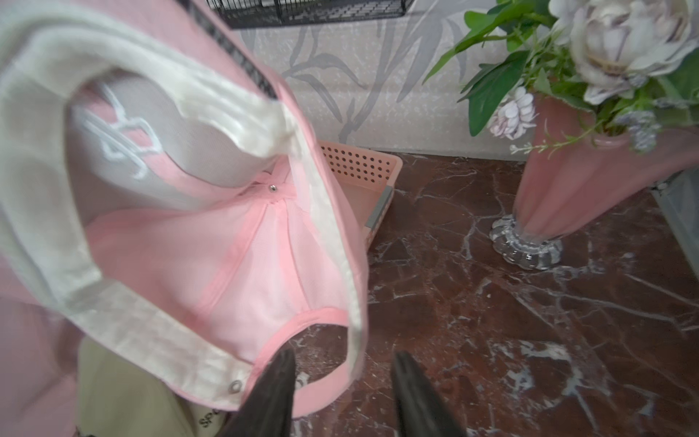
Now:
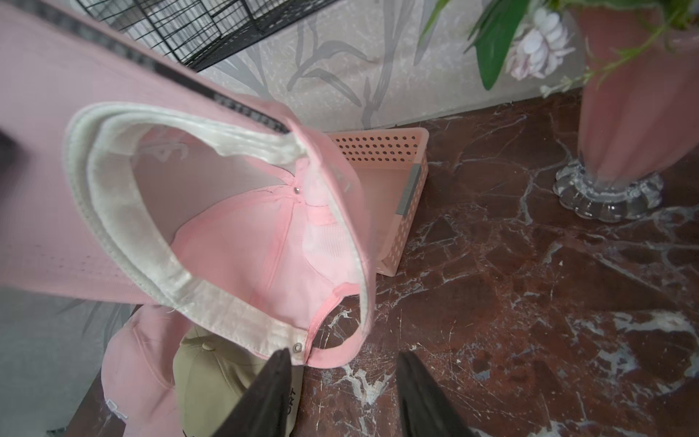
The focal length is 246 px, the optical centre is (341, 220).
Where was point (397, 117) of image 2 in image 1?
[371, 142]
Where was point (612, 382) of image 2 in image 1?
[514, 396]
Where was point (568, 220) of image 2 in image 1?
[497, 262]
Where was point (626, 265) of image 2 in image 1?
[532, 304]
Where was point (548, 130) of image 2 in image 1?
[490, 187]
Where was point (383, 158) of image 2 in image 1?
[355, 175]
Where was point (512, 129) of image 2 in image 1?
[465, 179]
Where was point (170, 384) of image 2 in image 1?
[64, 373]
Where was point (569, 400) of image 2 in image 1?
[483, 410]
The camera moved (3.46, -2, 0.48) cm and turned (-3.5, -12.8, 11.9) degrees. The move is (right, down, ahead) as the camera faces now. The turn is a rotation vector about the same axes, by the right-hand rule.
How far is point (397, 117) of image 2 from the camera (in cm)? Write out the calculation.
Match in image 1: (371, 142)
Lens distortion: small, but non-square pixels can throw off triangulation
Depth by eye ≈ 54.7 cm
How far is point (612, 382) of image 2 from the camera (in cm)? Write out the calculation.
Match in image 1: (514, 396)
Lens distortion: small, but non-square pixels can throw off triangulation
Depth by eye ≈ 22.7 cm
